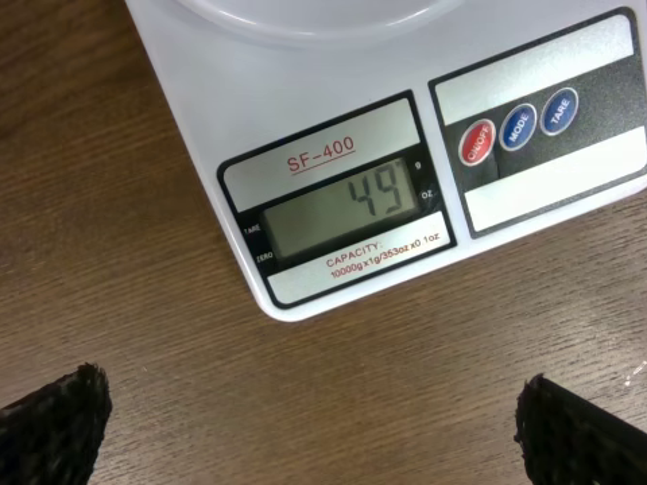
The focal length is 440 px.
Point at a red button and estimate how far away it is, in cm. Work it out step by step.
Location: (477, 139)
Edges: (467, 166), (486, 118)
Apparent span = sqrt((486 - 467)^2 + (166 - 118)^2) = 52 px
True span ≈ 1.7 cm
Distance = focal length * true span / apparent span = 440 * 1.7 / 52 = 14.4 cm
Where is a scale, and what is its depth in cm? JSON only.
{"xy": [409, 128], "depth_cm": 14.5}
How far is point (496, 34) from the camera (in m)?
0.138
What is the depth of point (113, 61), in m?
0.159
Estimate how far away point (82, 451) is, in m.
0.087
